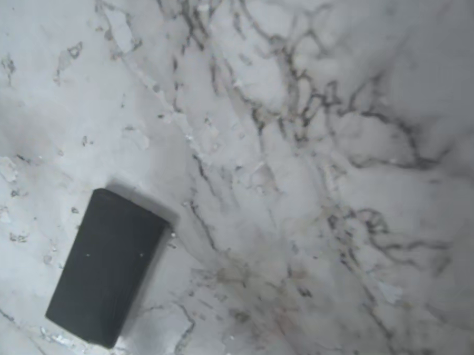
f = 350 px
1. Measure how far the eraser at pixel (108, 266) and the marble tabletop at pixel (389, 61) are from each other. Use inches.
Roughly 4.0 in.
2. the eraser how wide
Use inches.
Roughly 0.9 in.
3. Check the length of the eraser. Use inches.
Roughly 1.8 in.
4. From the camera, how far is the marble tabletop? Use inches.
Roughly 4.0 in.
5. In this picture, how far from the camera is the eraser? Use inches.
Roughly 4.4 in.
